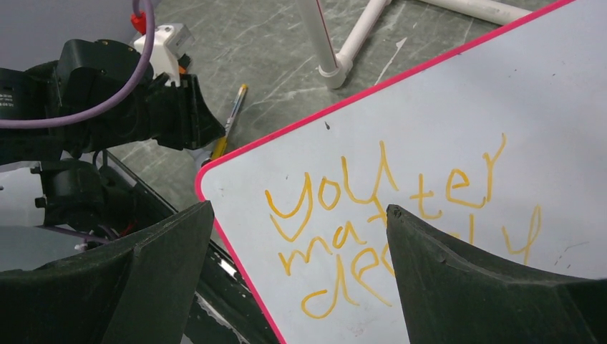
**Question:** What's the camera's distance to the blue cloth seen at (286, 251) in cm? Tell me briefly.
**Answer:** No blue cloth in view, so I can't say.

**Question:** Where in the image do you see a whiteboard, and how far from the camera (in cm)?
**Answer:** (465, 107), 27.8 cm

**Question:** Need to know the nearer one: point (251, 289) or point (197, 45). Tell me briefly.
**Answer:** Point (251, 289), by the look of it.

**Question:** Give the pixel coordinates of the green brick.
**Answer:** This photo doesn't show any green brick.

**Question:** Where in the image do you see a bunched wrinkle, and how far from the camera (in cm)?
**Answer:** I can't answer that: there isn't a bunched wrinkle in the photo.

